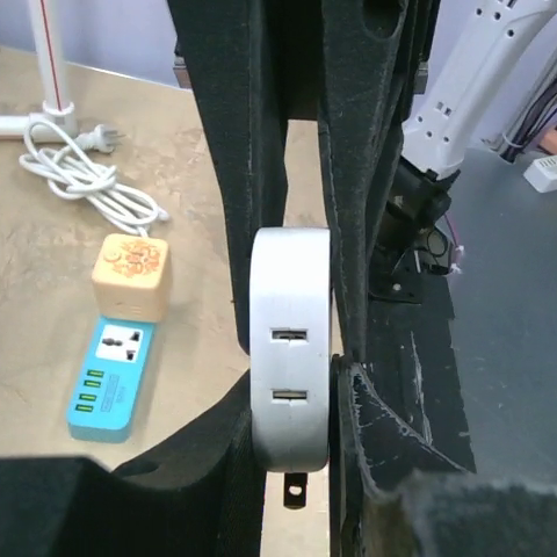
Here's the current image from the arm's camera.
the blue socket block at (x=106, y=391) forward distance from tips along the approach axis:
12.8 cm
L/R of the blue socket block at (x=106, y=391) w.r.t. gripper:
left
